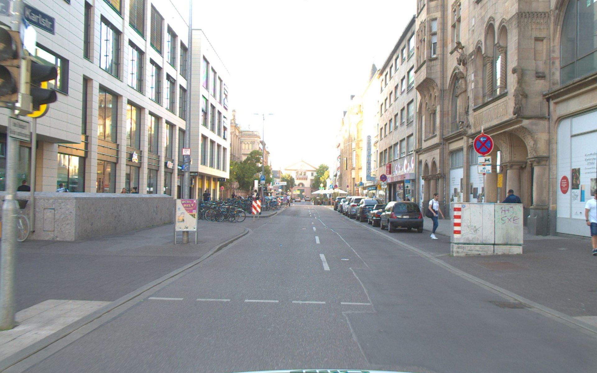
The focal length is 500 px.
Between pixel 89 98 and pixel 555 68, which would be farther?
pixel 89 98

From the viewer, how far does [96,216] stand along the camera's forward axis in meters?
15.9

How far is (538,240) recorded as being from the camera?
18.3 meters

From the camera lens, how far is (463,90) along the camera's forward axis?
2978cm

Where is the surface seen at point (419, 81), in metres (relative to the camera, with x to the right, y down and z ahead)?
(8.56, -7.12, 36.92)

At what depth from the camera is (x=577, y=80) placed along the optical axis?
18124 mm

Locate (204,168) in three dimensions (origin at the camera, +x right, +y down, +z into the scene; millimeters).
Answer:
(-11708, -1690, 59358)

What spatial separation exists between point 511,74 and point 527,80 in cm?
79

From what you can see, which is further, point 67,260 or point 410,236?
point 410,236

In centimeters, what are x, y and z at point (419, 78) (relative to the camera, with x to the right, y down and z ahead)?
(859, -737, 3710)

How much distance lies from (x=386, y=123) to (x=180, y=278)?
52.1m

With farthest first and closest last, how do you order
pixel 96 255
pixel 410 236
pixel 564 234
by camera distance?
pixel 410 236
pixel 564 234
pixel 96 255

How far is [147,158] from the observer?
137ft

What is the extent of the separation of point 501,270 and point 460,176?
20.5 m

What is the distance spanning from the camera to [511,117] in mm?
20247

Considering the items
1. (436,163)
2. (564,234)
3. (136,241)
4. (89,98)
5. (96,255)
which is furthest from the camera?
(436,163)

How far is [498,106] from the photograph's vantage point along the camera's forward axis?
21.7 metres

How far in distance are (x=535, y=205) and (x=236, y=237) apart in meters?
11.8

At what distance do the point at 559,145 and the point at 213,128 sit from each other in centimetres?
5246

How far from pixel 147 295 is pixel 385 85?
185ft

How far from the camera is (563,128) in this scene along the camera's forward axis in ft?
62.1

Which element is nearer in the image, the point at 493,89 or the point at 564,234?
the point at 564,234

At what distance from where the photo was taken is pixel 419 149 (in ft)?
140
